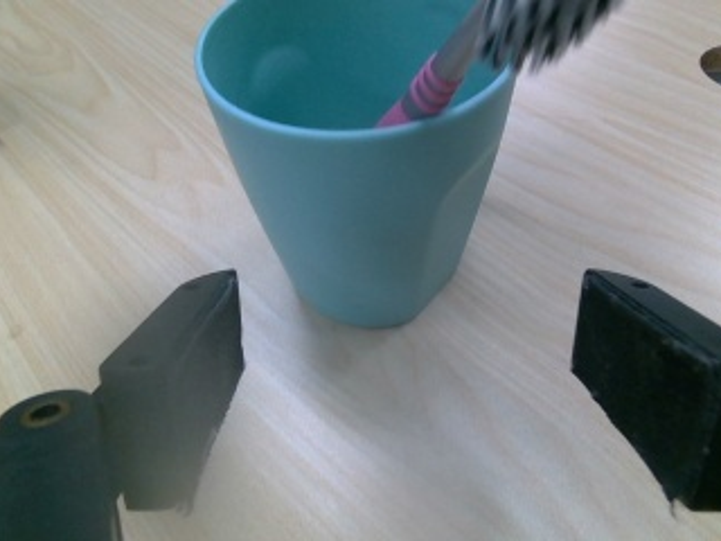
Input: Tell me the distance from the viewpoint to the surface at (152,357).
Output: approximately 6.7 cm
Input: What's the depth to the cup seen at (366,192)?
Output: approximately 11.9 cm
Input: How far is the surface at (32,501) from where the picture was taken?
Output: approximately 4.9 cm
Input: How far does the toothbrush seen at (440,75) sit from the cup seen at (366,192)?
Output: approximately 3.3 cm
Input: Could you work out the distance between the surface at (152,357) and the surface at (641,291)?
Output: approximately 8.0 cm
